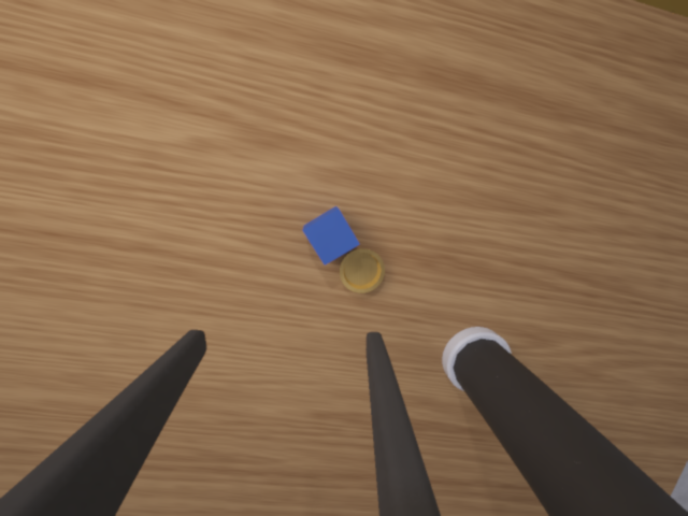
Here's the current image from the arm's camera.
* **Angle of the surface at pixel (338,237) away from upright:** 90 deg
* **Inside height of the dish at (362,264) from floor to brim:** 10 mm
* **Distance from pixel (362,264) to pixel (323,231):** 81 mm
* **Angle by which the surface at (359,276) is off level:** 0 deg
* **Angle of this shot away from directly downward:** 14 deg
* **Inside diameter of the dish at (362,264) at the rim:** 46 mm
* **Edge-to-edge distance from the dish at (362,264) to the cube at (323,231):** 10 mm
